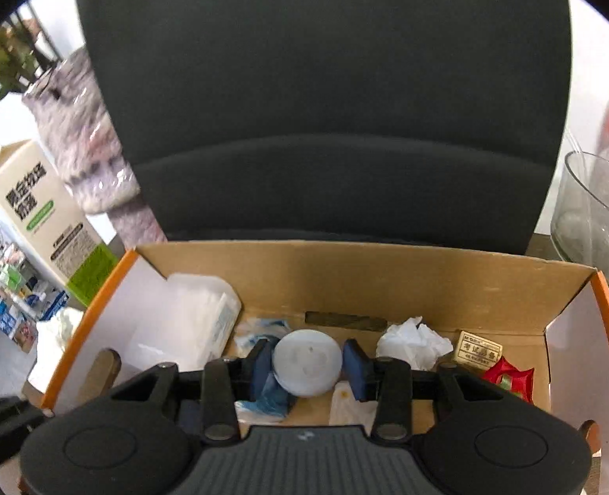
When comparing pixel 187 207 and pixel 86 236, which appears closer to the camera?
pixel 187 207

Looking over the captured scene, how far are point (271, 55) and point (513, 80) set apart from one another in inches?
3.98

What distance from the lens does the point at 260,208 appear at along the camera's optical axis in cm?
17.6

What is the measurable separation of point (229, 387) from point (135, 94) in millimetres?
168

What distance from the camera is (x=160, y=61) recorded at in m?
0.120

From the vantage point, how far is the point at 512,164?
101 millimetres

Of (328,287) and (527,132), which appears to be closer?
(527,132)

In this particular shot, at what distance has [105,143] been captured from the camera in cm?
18.1

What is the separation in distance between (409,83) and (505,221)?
0.081 meters

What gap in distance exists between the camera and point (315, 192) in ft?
0.511

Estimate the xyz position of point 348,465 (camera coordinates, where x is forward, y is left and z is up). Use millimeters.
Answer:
(43, -8, -40)

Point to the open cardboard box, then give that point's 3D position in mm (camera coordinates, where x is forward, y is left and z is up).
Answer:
[346, 269], at (159, -23, -12)

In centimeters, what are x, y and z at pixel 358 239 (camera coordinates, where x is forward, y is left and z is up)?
(16.7, -3.1, 0.5)

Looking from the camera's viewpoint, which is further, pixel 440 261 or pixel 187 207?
pixel 187 207

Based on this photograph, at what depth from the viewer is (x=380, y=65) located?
0.099 meters

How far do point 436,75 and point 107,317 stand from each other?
0.795 feet

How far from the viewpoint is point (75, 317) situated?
0.267 metres

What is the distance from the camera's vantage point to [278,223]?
0.589ft
